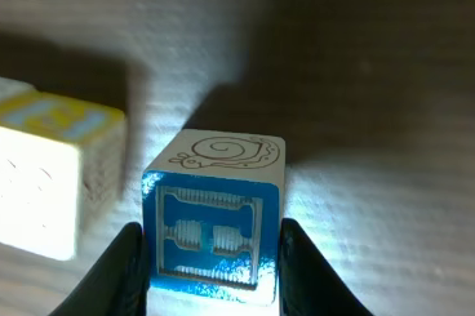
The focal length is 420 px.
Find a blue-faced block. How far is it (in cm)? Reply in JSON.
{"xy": [214, 177], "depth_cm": 8.2}
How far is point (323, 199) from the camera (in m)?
0.114
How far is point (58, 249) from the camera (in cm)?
10.0
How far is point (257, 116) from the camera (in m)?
0.113
